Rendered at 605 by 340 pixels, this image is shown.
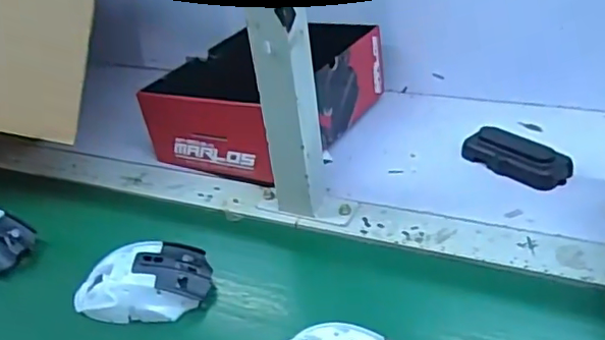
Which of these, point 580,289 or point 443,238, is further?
point 443,238

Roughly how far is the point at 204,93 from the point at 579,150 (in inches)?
16.04

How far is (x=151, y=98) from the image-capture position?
665 millimetres

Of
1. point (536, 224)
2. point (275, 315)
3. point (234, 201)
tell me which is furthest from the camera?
point (234, 201)

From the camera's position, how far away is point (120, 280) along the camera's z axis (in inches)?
19.59

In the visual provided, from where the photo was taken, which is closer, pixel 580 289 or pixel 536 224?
pixel 580 289

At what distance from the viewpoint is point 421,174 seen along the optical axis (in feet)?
2.09

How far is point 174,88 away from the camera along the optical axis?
682 millimetres

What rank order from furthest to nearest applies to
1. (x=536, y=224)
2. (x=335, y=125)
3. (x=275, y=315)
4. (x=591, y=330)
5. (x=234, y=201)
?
(x=335, y=125)
(x=234, y=201)
(x=536, y=224)
(x=275, y=315)
(x=591, y=330)

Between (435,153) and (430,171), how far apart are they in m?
0.04

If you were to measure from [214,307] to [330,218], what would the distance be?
0.14 meters

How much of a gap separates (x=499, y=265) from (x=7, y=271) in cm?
43.5

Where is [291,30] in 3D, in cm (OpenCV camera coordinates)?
(-0.9, -11.2, 48.9)

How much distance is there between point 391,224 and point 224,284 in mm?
164

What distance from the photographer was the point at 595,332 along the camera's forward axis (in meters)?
0.45

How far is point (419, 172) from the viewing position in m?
0.64

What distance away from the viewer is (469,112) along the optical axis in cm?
73.0

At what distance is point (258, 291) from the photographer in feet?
1.71

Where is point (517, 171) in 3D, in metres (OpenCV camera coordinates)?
(0.214, 0.002, 0.605)

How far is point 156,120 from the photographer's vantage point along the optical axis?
67.8cm

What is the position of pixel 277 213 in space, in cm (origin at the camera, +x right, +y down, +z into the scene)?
(-2.4, 4.2, 59.6)

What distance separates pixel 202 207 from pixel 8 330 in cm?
20.9

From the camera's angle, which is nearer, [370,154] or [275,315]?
[275,315]
